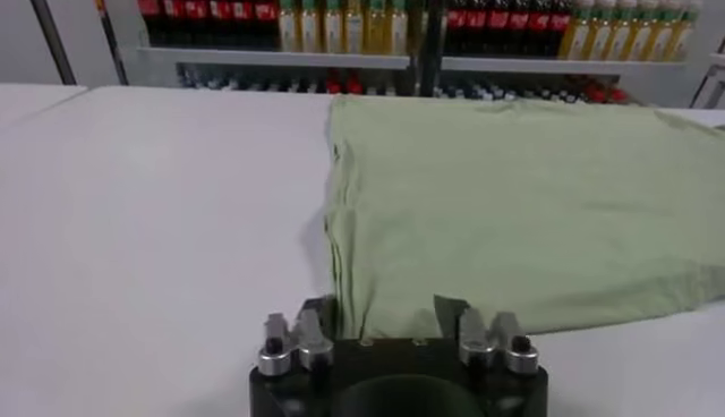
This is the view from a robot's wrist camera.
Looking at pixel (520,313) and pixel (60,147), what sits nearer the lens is pixel (520,313).
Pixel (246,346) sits 22.2cm from the camera.
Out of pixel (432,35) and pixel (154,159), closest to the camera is pixel (154,159).
